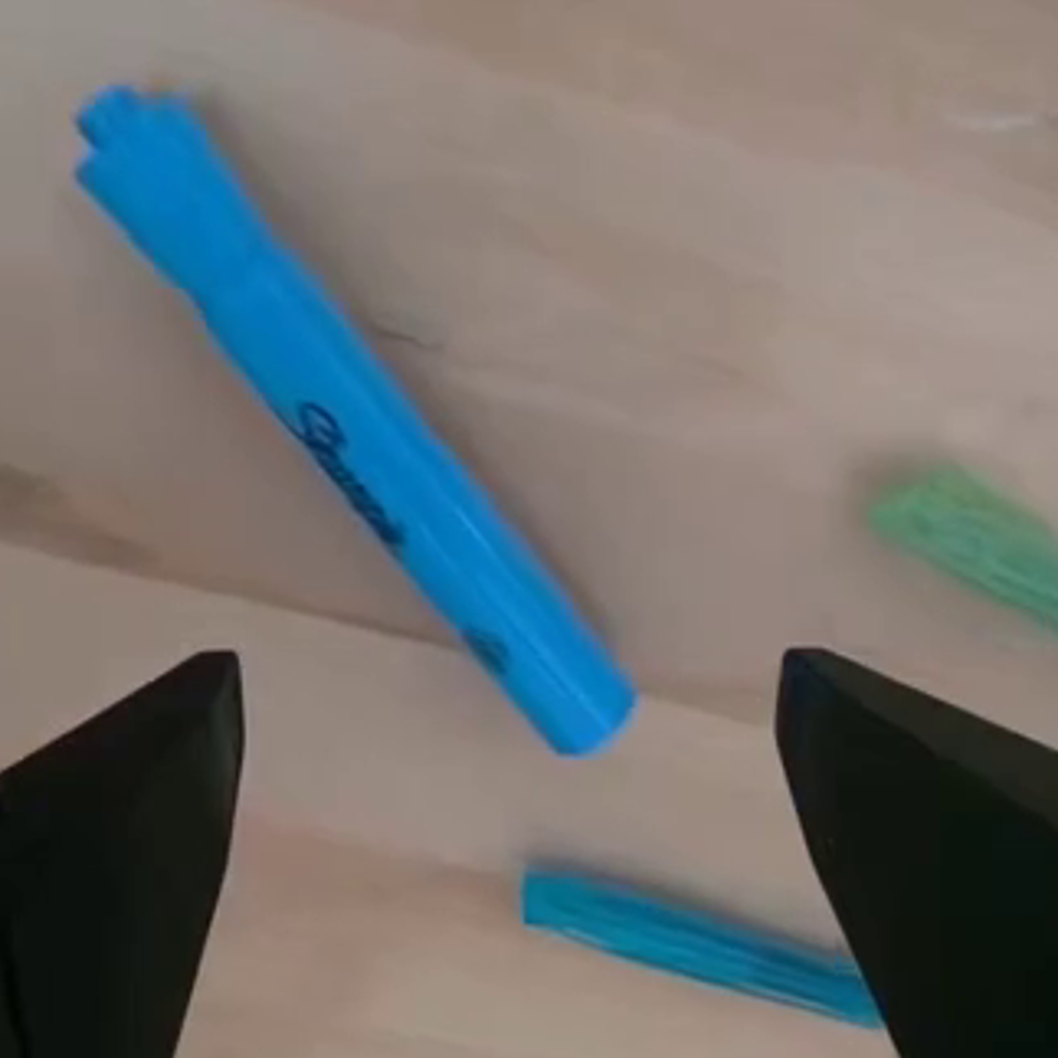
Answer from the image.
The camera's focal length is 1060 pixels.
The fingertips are 0.068 metres off the table.
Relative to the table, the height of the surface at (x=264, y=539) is 0.000 metres.
